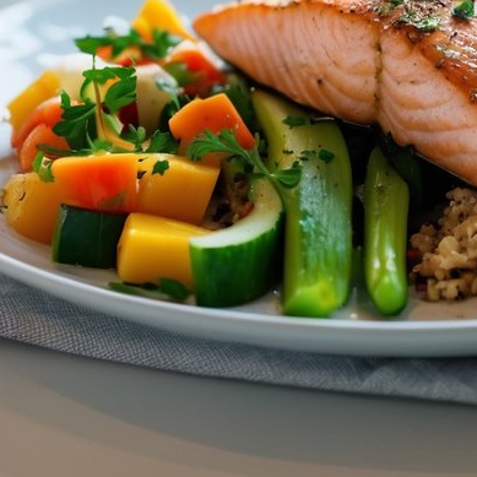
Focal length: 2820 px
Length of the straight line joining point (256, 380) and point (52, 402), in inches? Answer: 2.1in
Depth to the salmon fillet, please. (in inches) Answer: 30.7in
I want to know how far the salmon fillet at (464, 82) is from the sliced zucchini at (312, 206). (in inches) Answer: 2.2in
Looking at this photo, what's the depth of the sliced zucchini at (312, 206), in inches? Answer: 29.7in
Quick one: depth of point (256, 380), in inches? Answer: 29.0in
